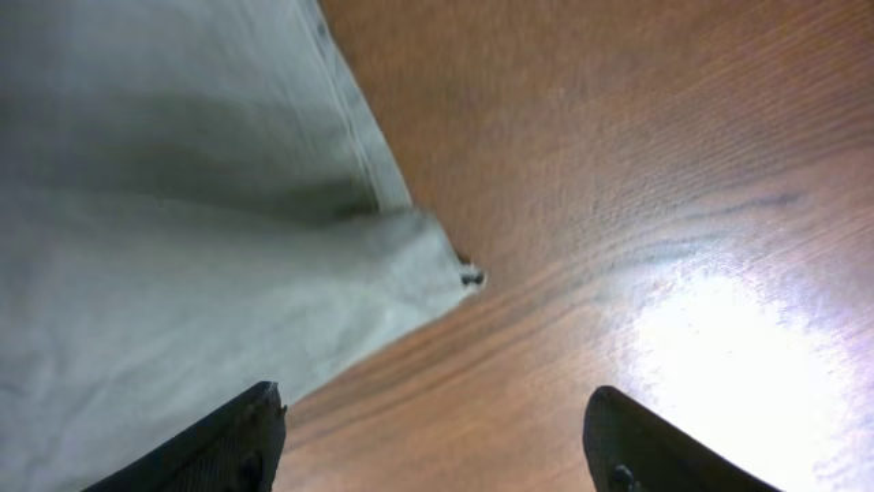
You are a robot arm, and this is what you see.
<question>Tool tip moves 70 mm along its heading. Still short of the grey-green garment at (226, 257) afterwards?
a) No b) Yes</question>
<answer>b</answer>
<question>Relative to my fingertips, how far to the side is the grey-green garment?
a) 88 mm right b) 88 mm left</question>
<answer>b</answer>
